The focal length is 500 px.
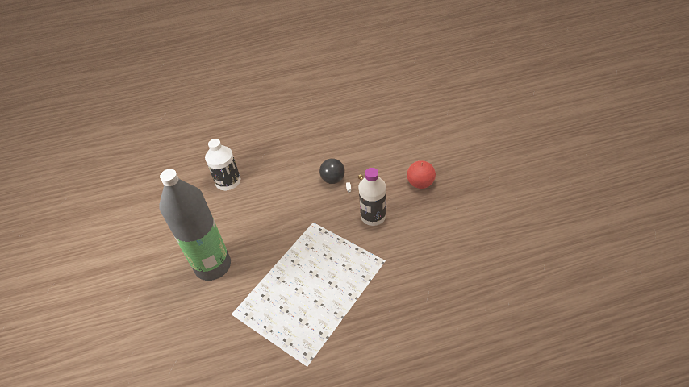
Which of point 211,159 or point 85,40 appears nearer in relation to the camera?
point 211,159

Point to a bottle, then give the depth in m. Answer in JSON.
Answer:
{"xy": [194, 226], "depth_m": 0.989}

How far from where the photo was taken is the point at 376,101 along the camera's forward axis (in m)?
1.51

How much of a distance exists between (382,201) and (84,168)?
0.88m

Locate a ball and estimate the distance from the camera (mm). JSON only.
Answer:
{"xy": [331, 171], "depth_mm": 1255}

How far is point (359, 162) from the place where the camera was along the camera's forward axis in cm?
134.9

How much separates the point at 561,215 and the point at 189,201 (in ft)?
2.80

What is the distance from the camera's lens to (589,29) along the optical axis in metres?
1.69

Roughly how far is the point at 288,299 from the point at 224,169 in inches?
15.16

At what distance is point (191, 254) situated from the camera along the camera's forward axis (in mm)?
1053

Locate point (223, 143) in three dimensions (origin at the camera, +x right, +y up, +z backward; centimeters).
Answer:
(-35.1, 14.6, -143.6)

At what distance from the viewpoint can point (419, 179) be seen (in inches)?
48.36

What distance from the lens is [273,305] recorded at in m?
1.08

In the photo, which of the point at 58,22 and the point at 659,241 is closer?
the point at 659,241

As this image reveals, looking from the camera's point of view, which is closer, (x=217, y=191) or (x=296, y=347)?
(x=296, y=347)

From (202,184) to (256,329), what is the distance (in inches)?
18.50

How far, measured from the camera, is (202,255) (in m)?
1.06

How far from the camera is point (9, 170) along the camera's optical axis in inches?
55.93

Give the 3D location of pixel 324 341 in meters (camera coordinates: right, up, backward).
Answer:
(-0.041, -0.306, -1.020)
